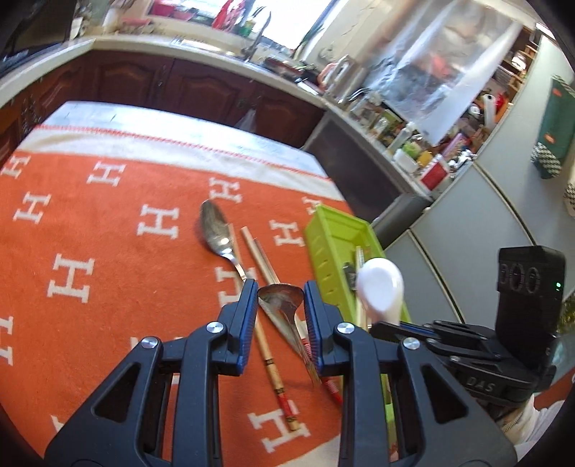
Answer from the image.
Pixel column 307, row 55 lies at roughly 1215 millimeters from the camera.
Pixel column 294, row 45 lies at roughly 1187 millimeters from the camera.
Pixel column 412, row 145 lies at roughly 832 millimeters from the camera.
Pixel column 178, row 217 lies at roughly 240 millimeters from the camera.
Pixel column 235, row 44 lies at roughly 965 millimeters from the camera.
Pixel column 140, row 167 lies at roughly 255 millimeters from the camera.
